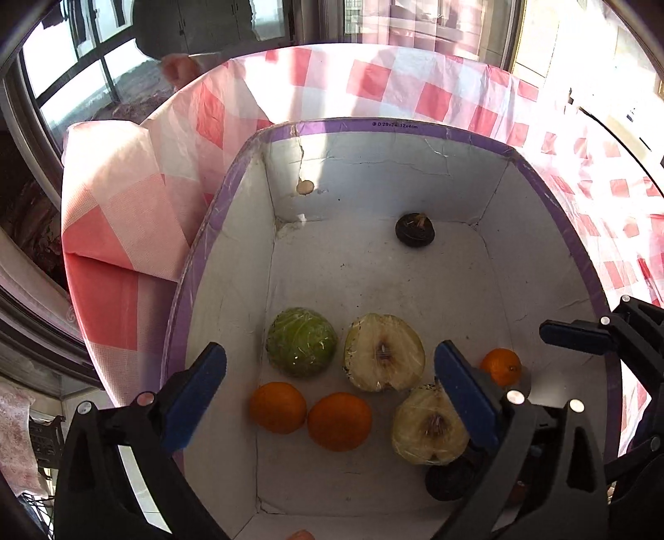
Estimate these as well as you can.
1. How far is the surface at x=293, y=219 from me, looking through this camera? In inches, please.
Depth: 10.8 in.
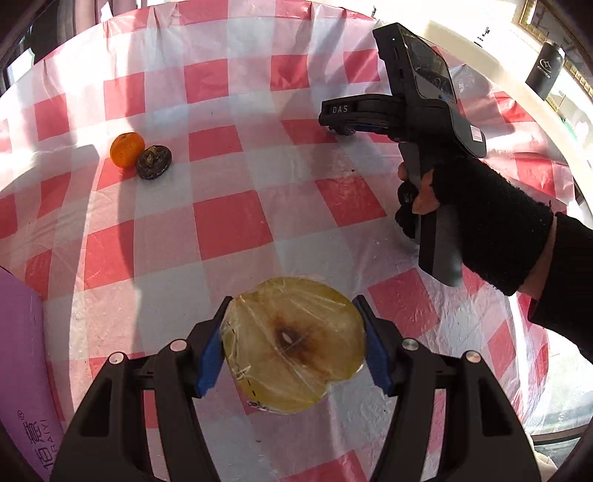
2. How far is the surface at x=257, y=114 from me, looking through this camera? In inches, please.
Depth: 10.1 in.
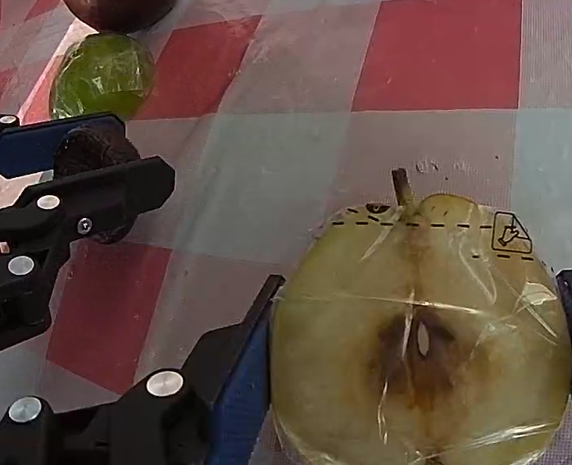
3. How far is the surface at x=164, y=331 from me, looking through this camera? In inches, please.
Depth: 6.7 in.
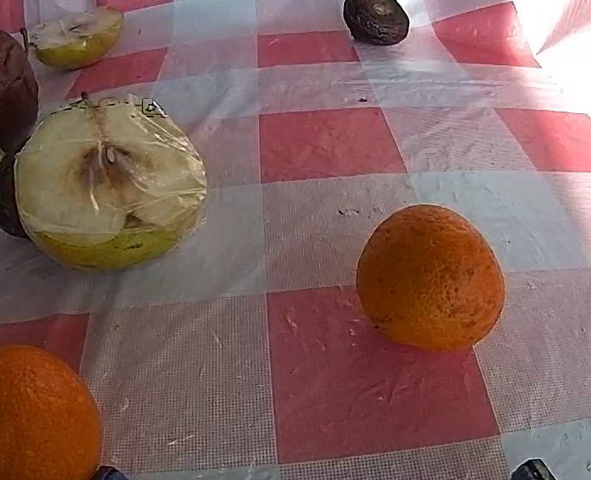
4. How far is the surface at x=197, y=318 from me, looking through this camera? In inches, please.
Depth: 6.0 in.
